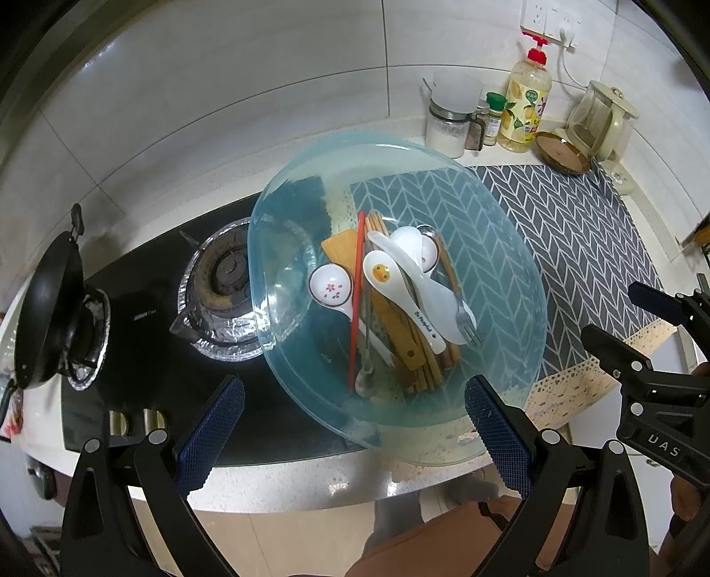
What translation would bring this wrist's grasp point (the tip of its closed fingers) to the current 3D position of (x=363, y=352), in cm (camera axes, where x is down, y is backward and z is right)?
(1.9, -15.2, 1.0)

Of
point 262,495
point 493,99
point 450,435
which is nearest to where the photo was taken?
point 450,435

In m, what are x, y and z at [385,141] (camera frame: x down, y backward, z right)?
(-0.195, -0.291, 0.038)

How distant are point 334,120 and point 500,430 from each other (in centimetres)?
50.7

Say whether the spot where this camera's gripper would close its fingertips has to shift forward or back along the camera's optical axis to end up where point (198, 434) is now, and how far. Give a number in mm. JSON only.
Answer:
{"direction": "back", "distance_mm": 61}

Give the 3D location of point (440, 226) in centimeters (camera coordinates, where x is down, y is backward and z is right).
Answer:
(-10.5, -36.1, 12.1)

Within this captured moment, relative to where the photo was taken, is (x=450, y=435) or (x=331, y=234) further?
(x=331, y=234)

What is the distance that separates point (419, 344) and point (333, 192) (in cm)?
25.6

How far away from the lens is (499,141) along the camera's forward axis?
43.5 centimetres

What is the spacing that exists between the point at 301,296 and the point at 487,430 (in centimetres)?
27.1

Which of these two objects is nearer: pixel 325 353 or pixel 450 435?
pixel 450 435

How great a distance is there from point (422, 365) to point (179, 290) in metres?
0.36

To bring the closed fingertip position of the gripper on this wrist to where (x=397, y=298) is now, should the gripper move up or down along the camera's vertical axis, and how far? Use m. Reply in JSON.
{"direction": "up", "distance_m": 0.038}

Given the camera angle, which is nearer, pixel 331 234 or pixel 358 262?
pixel 358 262

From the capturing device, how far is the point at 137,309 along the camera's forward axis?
1.203 feet

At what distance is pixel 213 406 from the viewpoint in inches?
3.23

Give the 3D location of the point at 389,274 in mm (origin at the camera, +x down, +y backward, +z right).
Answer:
(-32, -316, 41)

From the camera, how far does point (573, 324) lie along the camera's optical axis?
0.29m

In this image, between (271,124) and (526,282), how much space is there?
1.490 feet

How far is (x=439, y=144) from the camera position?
411 millimetres

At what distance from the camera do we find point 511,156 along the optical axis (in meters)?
0.43

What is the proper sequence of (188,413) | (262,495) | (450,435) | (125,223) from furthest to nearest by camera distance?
(125,223) → (188,413) → (262,495) → (450,435)

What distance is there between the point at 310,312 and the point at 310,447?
156 mm

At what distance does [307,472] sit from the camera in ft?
0.86

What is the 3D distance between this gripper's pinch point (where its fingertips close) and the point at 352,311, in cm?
16.9

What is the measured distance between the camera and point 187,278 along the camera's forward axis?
14.28 inches

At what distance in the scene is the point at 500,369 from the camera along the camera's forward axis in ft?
0.92
